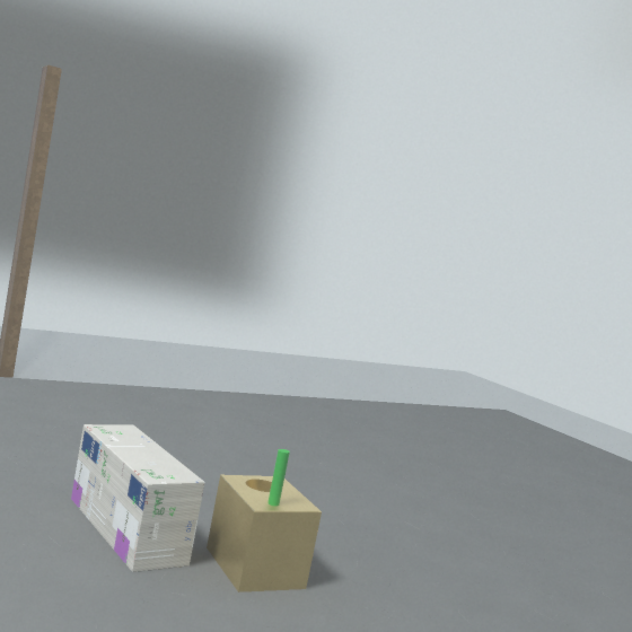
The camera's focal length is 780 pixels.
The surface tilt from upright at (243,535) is 1°.
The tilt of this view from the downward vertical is 84°.
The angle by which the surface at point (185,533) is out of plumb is 0°.
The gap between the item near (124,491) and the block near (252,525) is 1.0 inches.
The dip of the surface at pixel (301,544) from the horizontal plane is 90°.
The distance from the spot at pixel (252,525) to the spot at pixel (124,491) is 4.2 inches.
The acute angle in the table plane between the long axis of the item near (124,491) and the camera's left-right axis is 54°.
